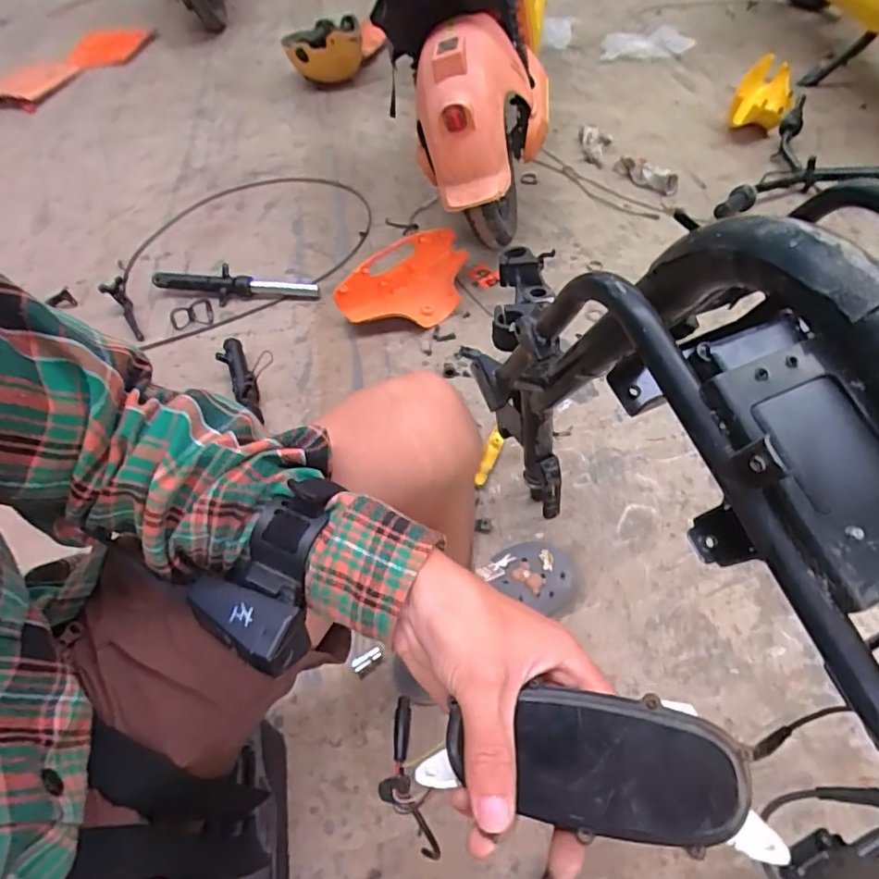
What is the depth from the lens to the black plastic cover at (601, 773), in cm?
25.4
